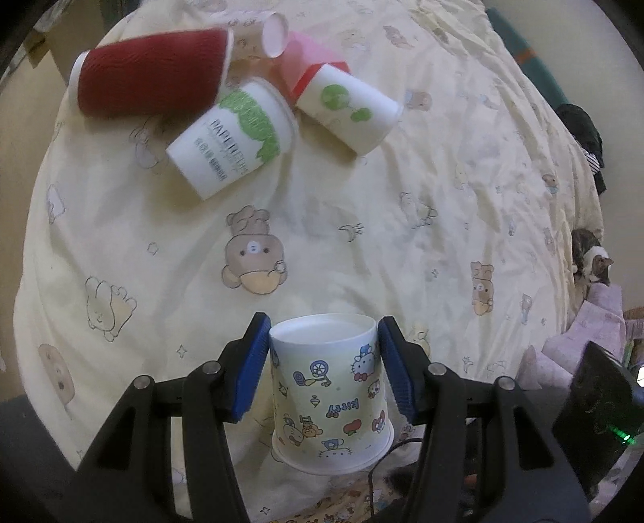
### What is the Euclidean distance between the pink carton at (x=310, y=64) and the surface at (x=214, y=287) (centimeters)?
20.6

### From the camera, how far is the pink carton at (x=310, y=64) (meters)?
0.172

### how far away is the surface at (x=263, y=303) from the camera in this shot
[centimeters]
18.3

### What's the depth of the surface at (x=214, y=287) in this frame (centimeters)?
17.2

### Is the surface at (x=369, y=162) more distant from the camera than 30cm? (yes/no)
no

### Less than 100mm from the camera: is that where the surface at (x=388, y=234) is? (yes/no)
no

